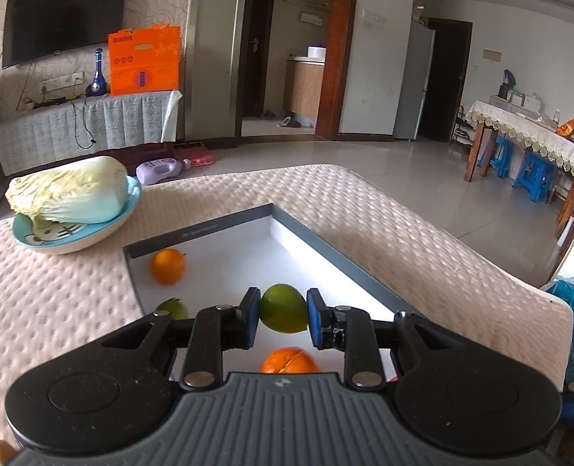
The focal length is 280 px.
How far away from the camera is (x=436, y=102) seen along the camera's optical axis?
3312 mm

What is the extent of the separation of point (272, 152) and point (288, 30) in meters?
1.927

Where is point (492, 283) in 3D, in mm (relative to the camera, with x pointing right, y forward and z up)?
(269, 296, -67)

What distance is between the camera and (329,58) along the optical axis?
2.234m

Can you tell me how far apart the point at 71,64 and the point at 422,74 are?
3.378m

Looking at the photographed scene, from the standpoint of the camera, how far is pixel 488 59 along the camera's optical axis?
2602 millimetres

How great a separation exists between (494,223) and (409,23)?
2.173 metres

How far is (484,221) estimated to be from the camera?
1650 millimetres

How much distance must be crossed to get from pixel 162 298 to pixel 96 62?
5.917 ft

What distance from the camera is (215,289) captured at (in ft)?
0.833

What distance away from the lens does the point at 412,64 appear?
2.480 m

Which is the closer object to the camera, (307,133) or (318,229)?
(318,229)

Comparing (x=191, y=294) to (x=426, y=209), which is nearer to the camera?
(x=191, y=294)

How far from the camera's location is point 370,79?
7.750ft

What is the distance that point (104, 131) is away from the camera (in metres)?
1.259

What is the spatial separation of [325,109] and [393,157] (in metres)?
0.780

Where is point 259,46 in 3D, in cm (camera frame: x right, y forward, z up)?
(-31.8, 278.3, 218.0)

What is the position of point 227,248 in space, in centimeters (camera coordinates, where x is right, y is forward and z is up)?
(-6.4, 29.7, -1.7)

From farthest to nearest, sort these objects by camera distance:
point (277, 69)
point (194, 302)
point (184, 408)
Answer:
point (277, 69), point (194, 302), point (184, 408)

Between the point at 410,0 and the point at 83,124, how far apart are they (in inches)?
122.20

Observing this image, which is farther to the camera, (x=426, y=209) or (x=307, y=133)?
(x=307, y=133)

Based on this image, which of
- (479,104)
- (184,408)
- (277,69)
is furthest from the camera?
(277,69)

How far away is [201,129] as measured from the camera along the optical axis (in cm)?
191.9
